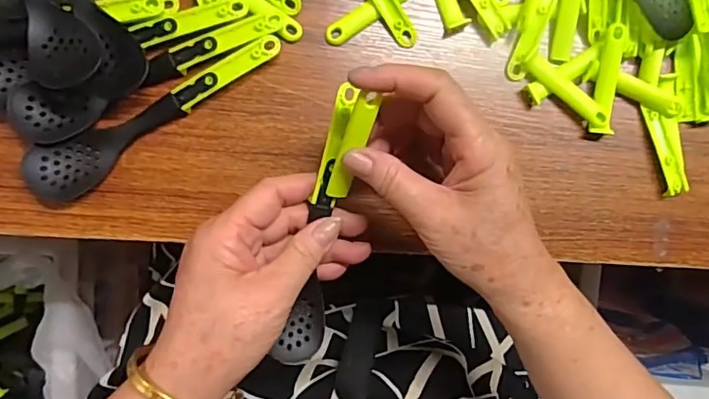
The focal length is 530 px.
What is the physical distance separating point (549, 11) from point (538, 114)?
7.1cm

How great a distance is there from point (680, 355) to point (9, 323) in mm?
913

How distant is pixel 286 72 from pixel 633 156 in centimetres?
25.8

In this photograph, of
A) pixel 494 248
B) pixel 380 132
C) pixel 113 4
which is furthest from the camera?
pixel 113 4

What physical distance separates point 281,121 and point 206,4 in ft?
0.287

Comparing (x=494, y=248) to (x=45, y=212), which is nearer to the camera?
(x=494, y=248)

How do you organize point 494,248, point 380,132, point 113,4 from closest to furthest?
point 494,248
point 380,132
point 113,4

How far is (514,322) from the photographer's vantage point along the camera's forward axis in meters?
0.293

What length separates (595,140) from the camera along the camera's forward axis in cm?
37.8

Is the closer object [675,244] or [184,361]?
[184,361]

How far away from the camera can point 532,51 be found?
0.365 meters

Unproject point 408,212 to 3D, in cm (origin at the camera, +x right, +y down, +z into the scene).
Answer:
(3.0, 0.7, 29.0)

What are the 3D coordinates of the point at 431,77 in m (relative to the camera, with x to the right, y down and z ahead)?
(0.040, -0.063, 0.270)

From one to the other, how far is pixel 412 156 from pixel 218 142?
132 millimetres

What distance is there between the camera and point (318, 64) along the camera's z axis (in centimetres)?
37.0

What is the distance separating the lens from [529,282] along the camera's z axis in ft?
0.930

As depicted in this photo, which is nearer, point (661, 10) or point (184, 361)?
point (184, 361)

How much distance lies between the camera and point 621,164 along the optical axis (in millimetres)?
374

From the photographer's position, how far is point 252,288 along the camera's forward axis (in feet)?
0.953

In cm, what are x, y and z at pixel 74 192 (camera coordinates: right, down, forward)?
(-17.9, -0.4, 35.7)

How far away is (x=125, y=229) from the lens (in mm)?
365

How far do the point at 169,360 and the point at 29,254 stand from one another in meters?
0.349

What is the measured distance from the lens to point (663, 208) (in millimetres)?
374
